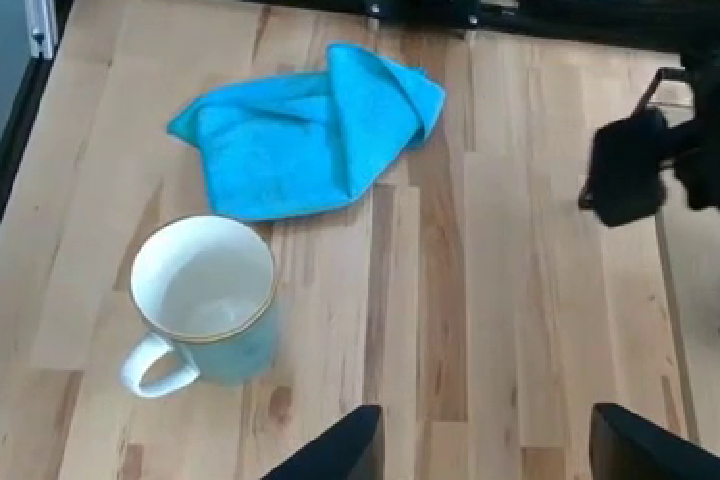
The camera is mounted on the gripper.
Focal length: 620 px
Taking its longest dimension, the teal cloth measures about 24.6 cm.
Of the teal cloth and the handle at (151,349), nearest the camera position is the handle.
